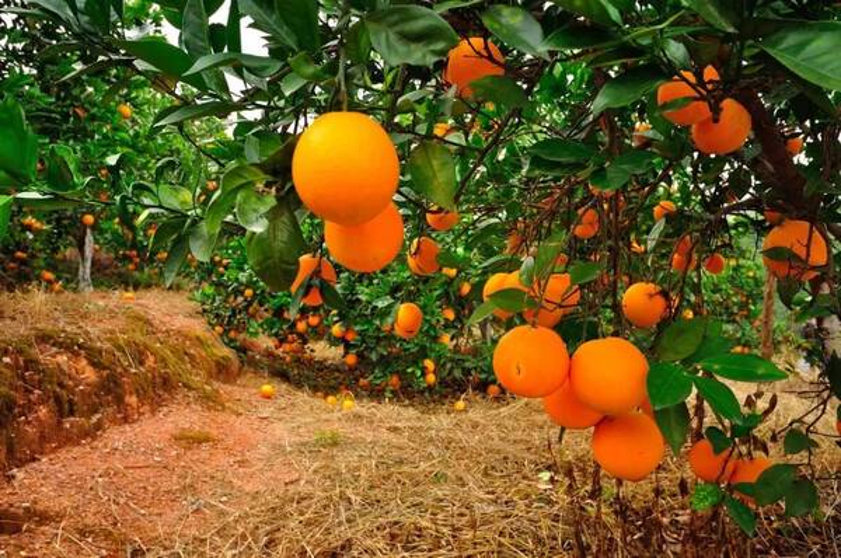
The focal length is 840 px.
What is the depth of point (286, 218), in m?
0.68
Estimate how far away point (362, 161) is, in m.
0.60
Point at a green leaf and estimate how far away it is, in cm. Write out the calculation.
Location: (236, 62)
Edges: (192, 65), (282, 65)
Span in the image = 282 - 192 = 90 px
Real span: about 7.3 cm
Depth = focal length * real span / span in the image = 840 * 7.3 / 90 = 68.1 cm
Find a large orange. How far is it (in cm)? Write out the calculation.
Location: (345, 168)
Edges: (331, 112), (359, 223)
Span in the image = sqrt((359 - 331)^2 + (223 - 112)^2) = 114 px
Real span: about 8.2 cm
Depth = focal length * real span / span in the image = 840 * 8.2 / 114 = 60.4 cm
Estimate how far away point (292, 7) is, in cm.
63.3
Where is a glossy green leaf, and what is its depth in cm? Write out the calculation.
Location: (409, 35)
Edges: (367, 28), (456, 42)
Span in the image = sqrt((456 - 367)^2 + (42 - 28)^2) = 90 px
Real span: about 6.5 cm
Depth = focal length * real span / span in the image = 840 * 6.5 / 90 = 60.7 cm
